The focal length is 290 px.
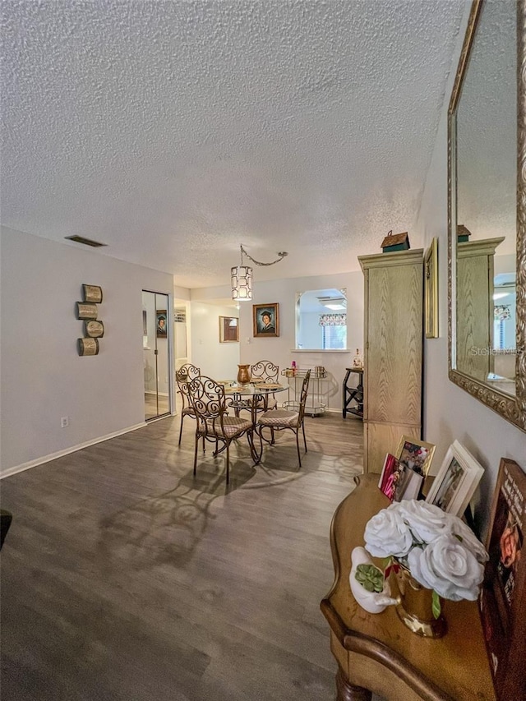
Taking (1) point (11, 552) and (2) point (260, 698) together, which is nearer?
(2) point (260, 698)

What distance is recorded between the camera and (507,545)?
564 mm

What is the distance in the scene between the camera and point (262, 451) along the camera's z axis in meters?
3.45

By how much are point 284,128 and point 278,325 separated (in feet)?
13.7

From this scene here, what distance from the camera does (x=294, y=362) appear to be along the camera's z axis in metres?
5.38

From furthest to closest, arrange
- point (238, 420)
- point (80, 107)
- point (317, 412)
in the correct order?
point (317, 412)
point (238, 420)
point (80, 107)

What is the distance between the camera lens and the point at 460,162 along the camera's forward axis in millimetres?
1002

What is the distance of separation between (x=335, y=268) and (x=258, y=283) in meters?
1.62

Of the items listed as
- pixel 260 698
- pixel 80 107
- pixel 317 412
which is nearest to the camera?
pixel 260 698

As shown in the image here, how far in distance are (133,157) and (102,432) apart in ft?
11.2

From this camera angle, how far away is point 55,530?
209 cm

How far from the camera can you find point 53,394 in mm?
3357

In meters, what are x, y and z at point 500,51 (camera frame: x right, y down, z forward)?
(0.53, -0.67, 0.66)

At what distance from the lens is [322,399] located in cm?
544

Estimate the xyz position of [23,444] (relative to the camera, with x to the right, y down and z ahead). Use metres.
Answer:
(-2.52, 0.99, 3.08)

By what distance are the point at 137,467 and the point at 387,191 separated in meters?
3.49

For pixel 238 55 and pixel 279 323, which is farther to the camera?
pixel 279 323

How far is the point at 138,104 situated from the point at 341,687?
226 cm

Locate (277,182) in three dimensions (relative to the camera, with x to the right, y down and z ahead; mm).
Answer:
(105, -1230, 2146)

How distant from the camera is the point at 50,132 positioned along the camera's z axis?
1614 millimetres

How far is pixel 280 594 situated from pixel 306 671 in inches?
14.1

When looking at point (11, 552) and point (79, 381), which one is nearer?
point (11, 552)

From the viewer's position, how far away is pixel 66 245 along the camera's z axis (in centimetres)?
346
